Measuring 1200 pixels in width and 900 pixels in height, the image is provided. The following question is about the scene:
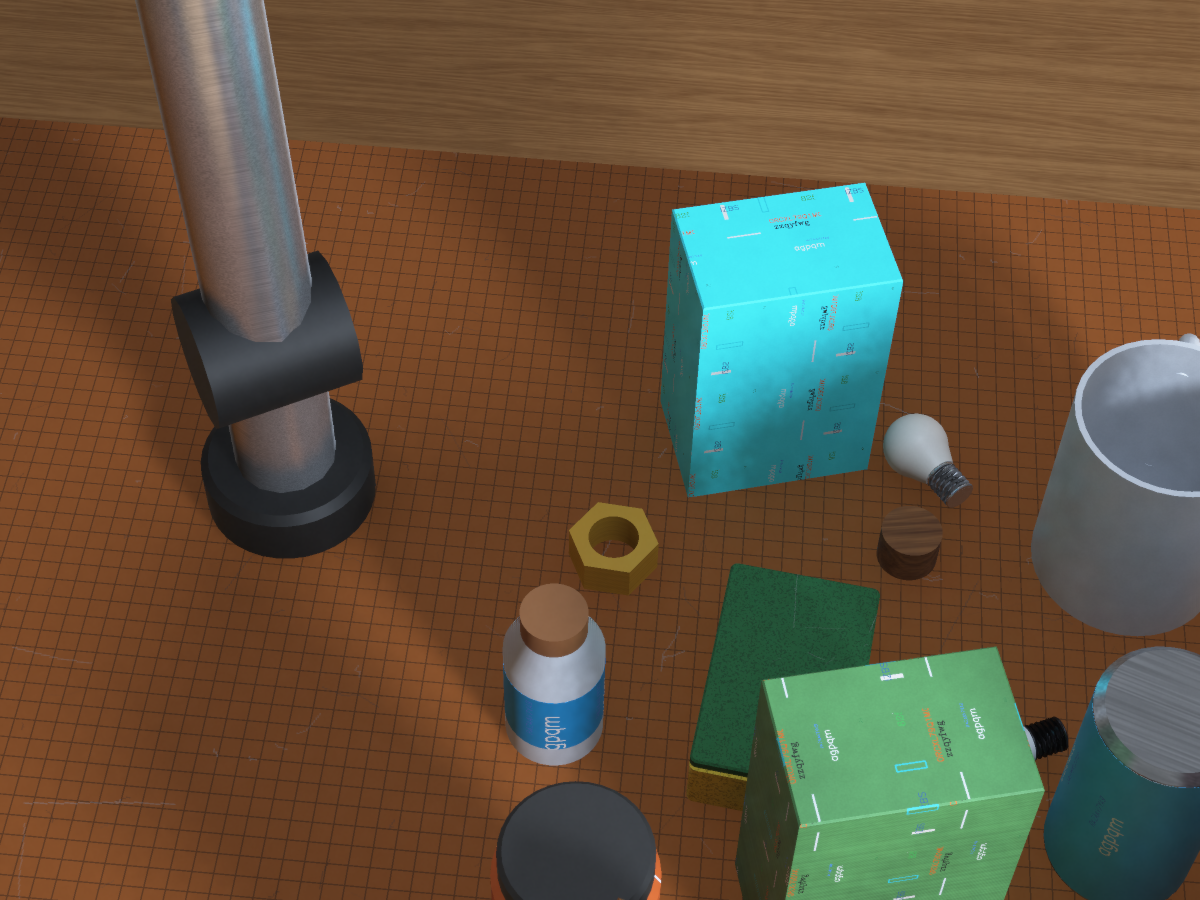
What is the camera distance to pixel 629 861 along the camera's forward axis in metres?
0.81

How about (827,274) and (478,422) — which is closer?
(827,274)

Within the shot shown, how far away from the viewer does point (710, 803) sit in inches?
38.79

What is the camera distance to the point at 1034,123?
7.590ft

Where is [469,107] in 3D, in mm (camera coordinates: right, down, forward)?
(-140, -367, 2315)

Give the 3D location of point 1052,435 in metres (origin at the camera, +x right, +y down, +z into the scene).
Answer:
(0.235, -0.008, 1.121)

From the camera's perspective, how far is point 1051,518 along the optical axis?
103.4 cm

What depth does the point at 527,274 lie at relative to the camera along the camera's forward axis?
118.3cm

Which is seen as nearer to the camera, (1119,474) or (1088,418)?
(1119,474)

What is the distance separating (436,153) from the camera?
1238 mm

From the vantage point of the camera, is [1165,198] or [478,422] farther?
[1165,198]

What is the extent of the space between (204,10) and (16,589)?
0.35 metres

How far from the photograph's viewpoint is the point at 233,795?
0.99 metres

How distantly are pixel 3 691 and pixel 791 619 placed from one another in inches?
14.66

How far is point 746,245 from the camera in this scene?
1001mm

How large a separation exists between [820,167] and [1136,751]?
146.0cm

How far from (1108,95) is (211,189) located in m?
1.63
